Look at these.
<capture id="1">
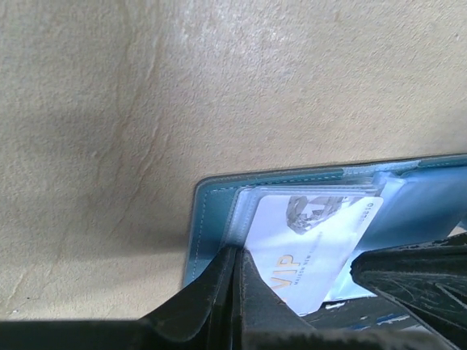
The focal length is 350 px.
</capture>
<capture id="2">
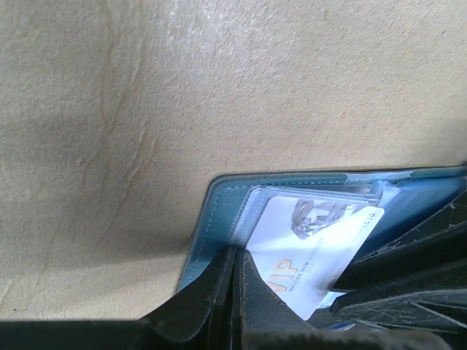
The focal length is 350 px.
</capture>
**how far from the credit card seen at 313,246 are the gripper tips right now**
1.4 inches

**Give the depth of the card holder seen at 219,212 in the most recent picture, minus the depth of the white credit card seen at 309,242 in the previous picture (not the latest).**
-1.0 inches

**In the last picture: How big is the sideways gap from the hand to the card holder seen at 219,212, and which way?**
Left: 0.2 inches

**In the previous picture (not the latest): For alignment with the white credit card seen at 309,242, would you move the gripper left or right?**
Right

